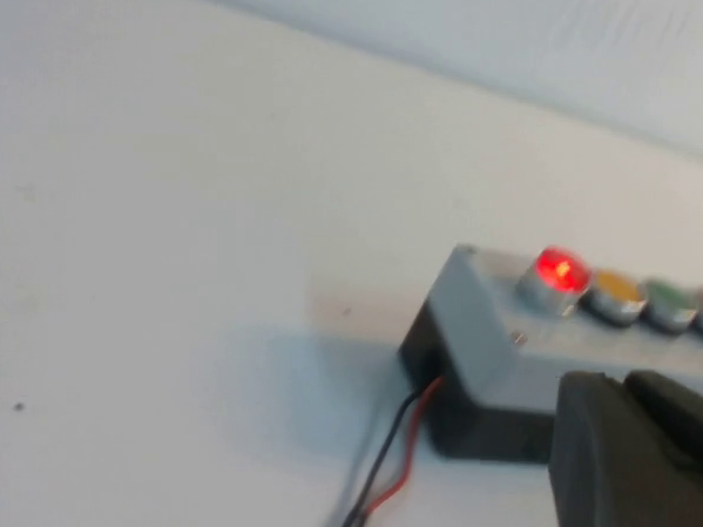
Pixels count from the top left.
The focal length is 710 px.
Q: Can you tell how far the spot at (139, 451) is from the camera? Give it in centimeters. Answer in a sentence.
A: Along the camera's viewing axis, the spot at (139, 451) is 26.8 cm out.
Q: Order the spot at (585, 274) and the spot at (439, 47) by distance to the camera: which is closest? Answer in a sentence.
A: Checking the spot at (585, 274) against the spot at (439, 47), the one with less depth is the spot at (585, 274).
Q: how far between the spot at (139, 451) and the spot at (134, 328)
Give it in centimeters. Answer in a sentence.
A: The real-world distance between the spot at (139, 451) and the spot at (134, 328) is approximately 6.9 cm.
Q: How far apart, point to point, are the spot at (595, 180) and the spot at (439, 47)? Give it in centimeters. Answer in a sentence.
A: The actual distance between the spot at (595, 180) and the spot at (439, 47) is close to 20.5 cm.
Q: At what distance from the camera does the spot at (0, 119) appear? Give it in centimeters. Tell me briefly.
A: The spot at (0, 119) is at a depth of 42.7 cm.
